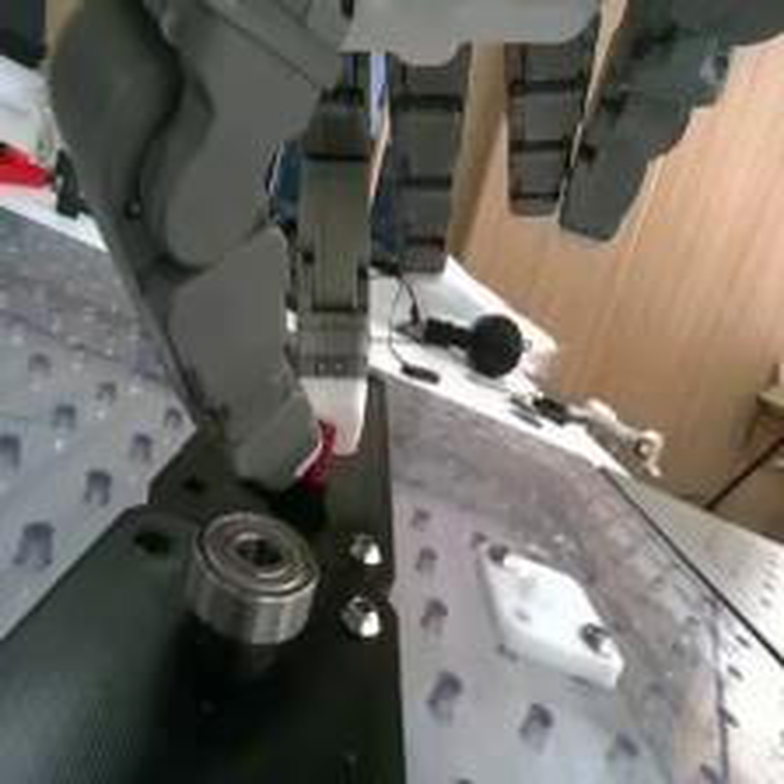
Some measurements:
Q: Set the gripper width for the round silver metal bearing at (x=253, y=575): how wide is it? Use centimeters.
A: Somewhere near 2.2 cm.
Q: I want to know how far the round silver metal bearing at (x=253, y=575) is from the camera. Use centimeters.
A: Looks like 8.5 cm.
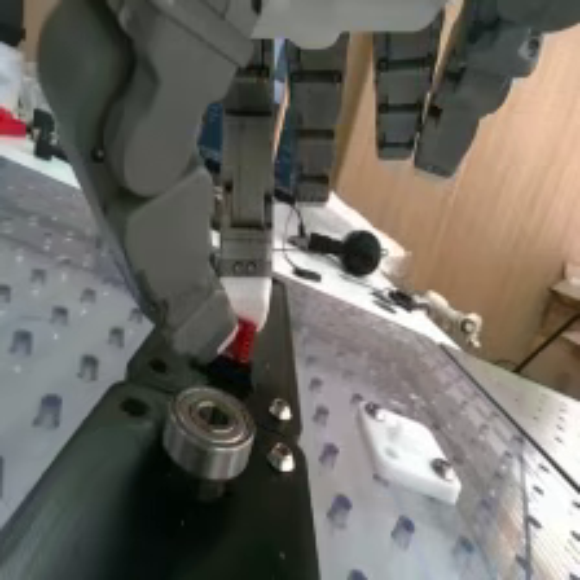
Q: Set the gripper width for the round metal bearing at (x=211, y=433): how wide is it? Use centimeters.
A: Somewhere near 2.2 cm.
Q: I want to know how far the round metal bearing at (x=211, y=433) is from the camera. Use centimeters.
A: Looks like 9.0 cm.
